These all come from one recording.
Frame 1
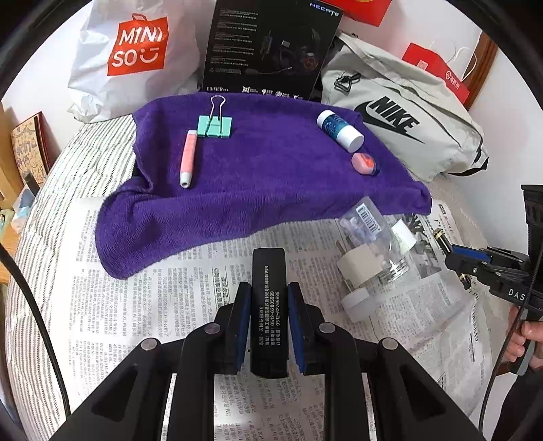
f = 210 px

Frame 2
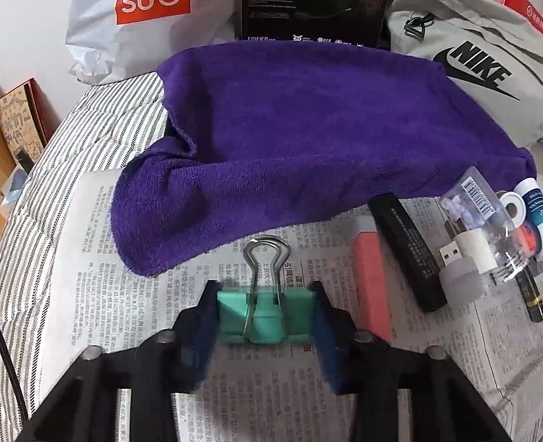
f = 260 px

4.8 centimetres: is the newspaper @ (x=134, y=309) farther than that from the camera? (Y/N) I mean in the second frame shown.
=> Y.
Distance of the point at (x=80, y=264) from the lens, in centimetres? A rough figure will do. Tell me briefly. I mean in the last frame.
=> Roughly 12 centimetres from the viewpoint.
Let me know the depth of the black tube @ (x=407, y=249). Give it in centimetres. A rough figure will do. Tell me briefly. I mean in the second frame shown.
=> Maybe 13 centimetres.
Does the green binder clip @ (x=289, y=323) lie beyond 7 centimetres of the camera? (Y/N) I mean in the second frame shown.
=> Y.
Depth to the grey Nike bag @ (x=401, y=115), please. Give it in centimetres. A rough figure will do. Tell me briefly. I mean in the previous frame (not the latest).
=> 28 centimetres.
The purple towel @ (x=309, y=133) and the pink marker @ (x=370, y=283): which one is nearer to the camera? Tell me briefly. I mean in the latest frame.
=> The pink marker is closer.
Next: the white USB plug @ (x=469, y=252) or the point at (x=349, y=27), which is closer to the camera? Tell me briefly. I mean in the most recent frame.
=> The closer one is the white USB plug @ (x=469, y=252).
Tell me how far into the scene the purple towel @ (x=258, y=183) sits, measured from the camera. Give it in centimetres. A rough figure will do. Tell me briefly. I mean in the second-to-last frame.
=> That's 20 centimetres.
